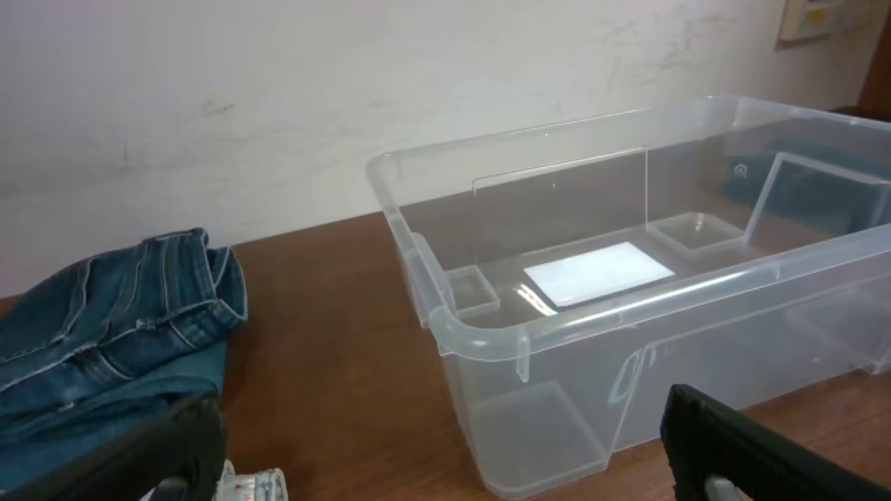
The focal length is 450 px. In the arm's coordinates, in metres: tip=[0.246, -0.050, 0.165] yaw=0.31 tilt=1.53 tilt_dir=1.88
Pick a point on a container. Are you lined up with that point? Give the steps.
Container: at (645, 248)
Where the gripper would land if it went straight down: below the picture
Offset right in the picture ≈ 0.191 m
Offset up in the picture ≈ 0.347 m
Picture right, in the arm's axes = (cos(yaw), sin(yaw)) = (cos(0.31), sin(0.31)) = (0.952, 0.305)
Picture up, in the arm's axes = (-sin(yaw), cos(yaw)) = (-0.305, 0.952)
Move = offset right × picture right + offset up × picture up = 0.191 × (0.952, 0.305) + 0.347 × (-0.305, 0.952) = (0.076, 0.389) m
Goal = tip + move = (0.246, -0.050) + (0.076, 0.389) = (0.322, 0.339) m
Length of the move = √(0.076² + 0.389²) = 0.396 m
Lined up (within 0.02 m)? 0.396 ≥ 0.02, so no
